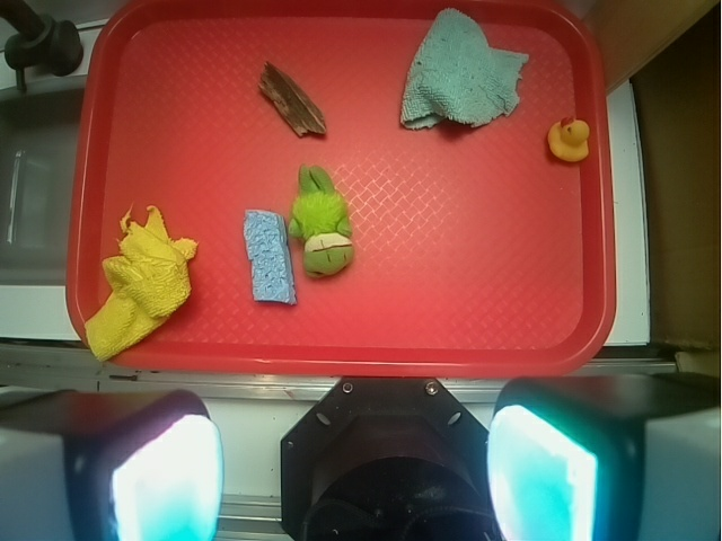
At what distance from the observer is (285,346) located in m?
0.283

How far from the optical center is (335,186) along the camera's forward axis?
0.291 m

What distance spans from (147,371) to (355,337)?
0.165 metres

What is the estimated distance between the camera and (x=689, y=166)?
24.8 cm

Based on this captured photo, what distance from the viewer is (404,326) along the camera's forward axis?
28.5 centimetres

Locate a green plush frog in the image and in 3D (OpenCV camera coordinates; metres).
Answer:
(319,221), at (-0.016, -0.038, 0.257)

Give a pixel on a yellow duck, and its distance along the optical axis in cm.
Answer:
(570,139), 27.8 cm

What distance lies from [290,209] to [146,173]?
0.397 feet

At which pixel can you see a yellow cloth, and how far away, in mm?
(141,280), 249 mm

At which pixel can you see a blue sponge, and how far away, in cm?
(270,256), 26.9 cm

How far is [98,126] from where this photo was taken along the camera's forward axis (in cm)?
28.7

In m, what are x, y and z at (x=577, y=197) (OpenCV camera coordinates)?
(0.189, -0.063, 0.291)

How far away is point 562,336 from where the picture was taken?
0.285 m

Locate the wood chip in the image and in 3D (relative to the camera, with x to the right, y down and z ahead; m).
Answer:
[292,100], at (-0.039, -0.138, 0.288)

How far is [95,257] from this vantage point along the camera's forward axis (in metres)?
0.287

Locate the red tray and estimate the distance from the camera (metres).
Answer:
(474, 282), 0.287 metres

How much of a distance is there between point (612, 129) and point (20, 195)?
51.3 cm

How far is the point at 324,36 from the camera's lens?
29.8 cm

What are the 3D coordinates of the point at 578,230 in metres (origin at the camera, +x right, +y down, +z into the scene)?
(0.188, -0.036, 0.290)

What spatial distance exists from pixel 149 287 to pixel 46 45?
224 mm
